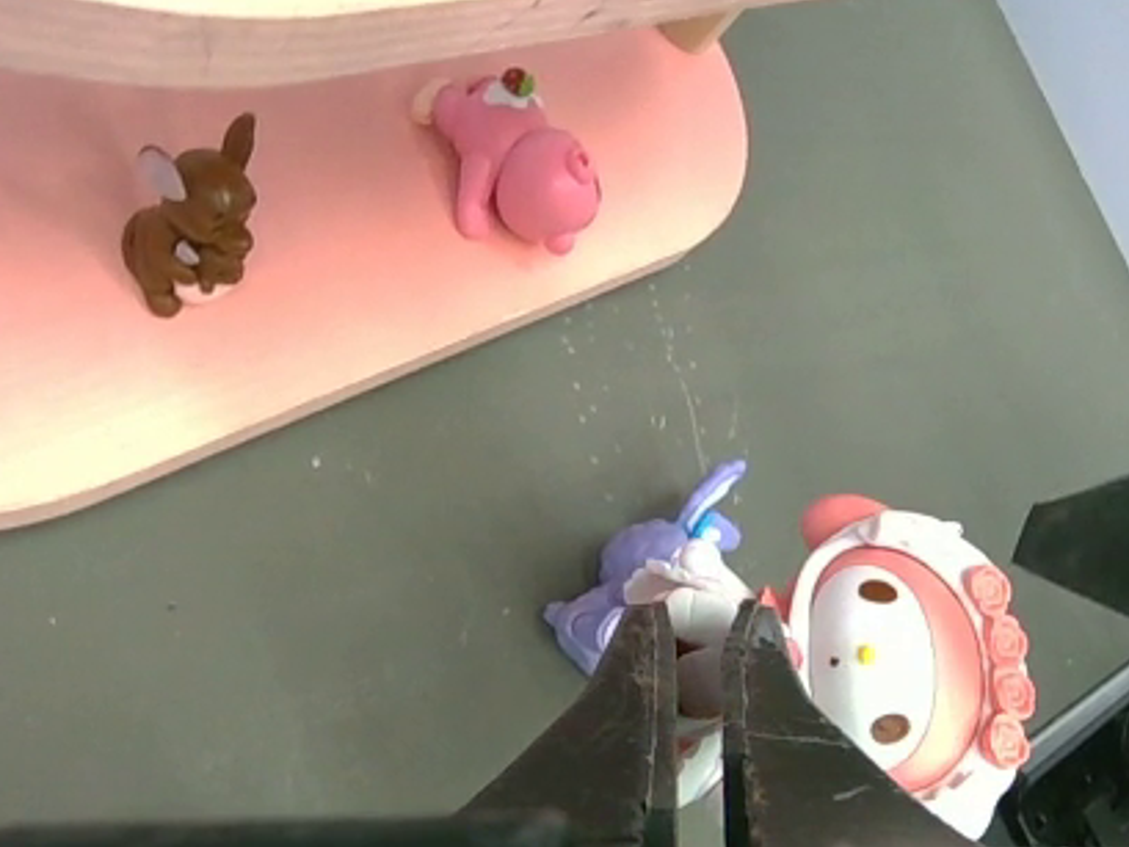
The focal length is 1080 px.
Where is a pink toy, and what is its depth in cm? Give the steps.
Location: (525, 169)
Edges: (481, 81), (544, 246)
Span in pixels = √((544 − 481)² + (246 − 81)²) = 177 px
True span ≈ 5.4 cm
Depth = focal length × true span ÷ span in pixels = 1080 × 5.4 ÷ 177 = 32.9 cm
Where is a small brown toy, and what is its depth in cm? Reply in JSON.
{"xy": [186, 246], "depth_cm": 26.3}
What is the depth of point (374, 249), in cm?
32.2
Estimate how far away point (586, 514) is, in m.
0.37
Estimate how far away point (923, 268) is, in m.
0.55
